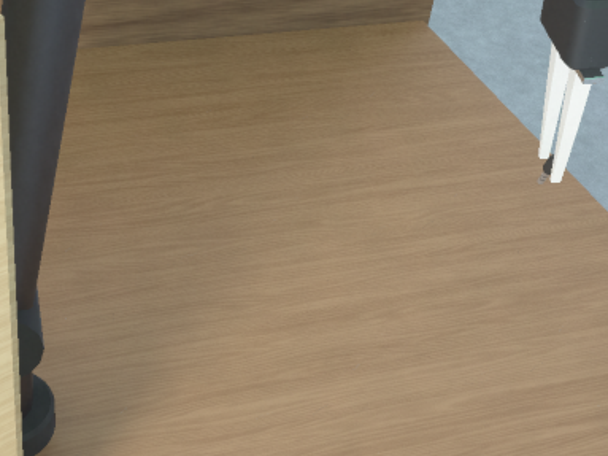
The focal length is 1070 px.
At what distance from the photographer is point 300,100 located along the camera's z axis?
1.54 m

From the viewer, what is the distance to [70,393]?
1046mm

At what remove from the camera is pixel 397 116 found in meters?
1.54

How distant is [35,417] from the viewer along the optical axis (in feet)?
3.19

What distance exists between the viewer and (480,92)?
5.337 feet

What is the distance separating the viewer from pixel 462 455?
3.472 feet

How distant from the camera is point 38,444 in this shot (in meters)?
0.97
